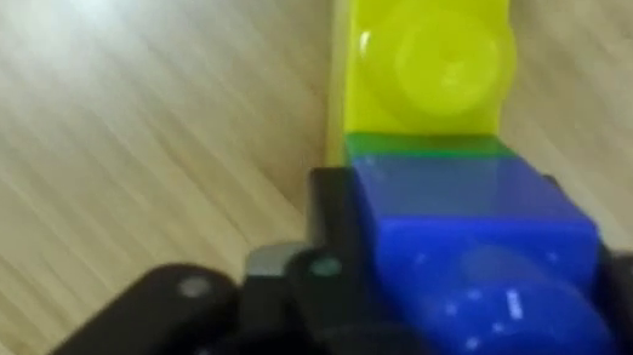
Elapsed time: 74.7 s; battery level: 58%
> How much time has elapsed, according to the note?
The elapsed time is 74.7 s.
> How far does the top blue brick at pixel (496, 288) lie from the point of view of this shot?
4.7 inches
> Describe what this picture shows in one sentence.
A black gripper is around a blue block that sits next to a yellow block, above a light wood-grain surface.
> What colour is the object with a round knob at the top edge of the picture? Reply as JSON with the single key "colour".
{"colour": "yellow"}
> hey which is further back, the point at (551, 246) or the point at (6, 311)
the point at (6, 311)
> Estimate the real-world distance between the top blue brick at pixel (496, 288) and the point at (6, 311).
6.7 inches
